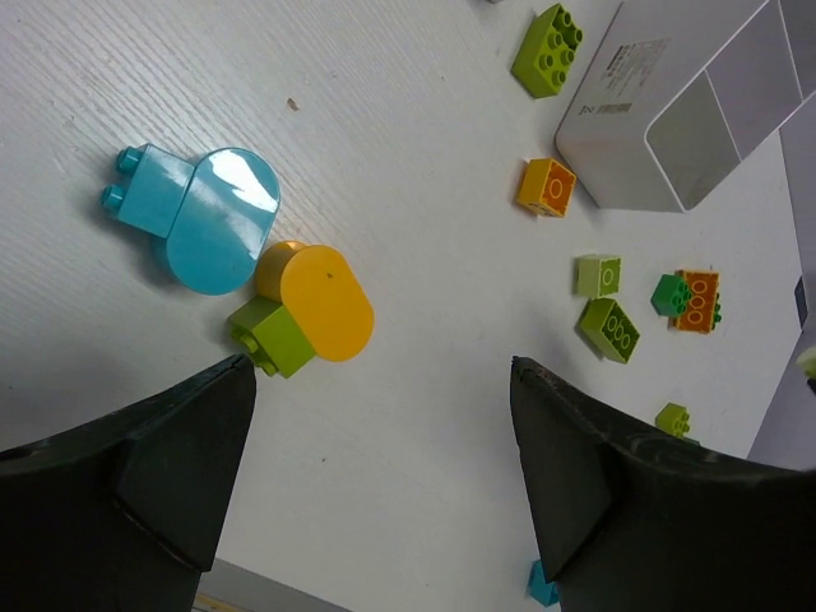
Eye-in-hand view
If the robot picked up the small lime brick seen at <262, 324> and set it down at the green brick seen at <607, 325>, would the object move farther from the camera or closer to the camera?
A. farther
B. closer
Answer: A
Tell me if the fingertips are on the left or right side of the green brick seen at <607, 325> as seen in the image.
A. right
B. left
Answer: B
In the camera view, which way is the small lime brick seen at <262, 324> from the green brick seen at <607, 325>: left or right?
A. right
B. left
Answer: B
